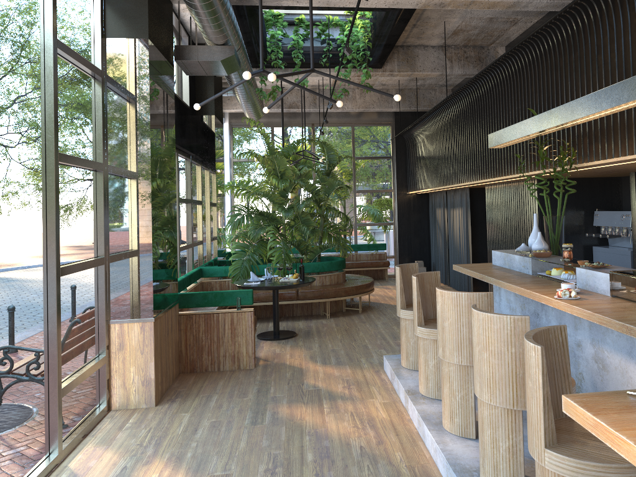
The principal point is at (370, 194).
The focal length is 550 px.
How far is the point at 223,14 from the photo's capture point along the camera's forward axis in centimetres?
523

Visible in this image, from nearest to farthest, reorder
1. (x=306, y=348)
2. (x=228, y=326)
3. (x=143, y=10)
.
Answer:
(x=143, y=10) < (x=228, y=326) < (x=306, y=348)

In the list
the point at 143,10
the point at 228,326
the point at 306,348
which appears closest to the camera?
the point at 143,10

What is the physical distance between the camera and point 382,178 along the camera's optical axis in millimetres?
13546

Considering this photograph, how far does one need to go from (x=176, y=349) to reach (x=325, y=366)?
1570 mm

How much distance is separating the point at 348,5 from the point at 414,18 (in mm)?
2126

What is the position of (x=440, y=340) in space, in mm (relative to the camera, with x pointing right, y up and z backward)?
(484, -1015, -3828)

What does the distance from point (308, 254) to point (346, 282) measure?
87 centimetres

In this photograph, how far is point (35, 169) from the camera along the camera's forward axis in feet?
12.0

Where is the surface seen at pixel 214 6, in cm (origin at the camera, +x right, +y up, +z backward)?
(-140, 168, -492)

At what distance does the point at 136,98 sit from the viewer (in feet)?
16.1

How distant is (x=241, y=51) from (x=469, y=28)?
373 centimetres

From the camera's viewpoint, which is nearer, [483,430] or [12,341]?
[483,430]

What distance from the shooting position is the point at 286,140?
1327cm

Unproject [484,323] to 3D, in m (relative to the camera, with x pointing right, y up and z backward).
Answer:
(0.61, -0.69, -2.95)

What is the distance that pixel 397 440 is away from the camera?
13.1ft

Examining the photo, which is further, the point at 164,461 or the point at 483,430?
the point at 164,461

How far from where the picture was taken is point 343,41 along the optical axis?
8654 mm

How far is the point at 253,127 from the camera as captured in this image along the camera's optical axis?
13.2 m

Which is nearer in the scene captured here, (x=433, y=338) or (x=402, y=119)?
(x=433, y=338)

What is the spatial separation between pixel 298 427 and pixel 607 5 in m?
4.32

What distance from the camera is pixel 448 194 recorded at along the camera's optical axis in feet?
38.1

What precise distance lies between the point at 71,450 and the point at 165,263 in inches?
71.8
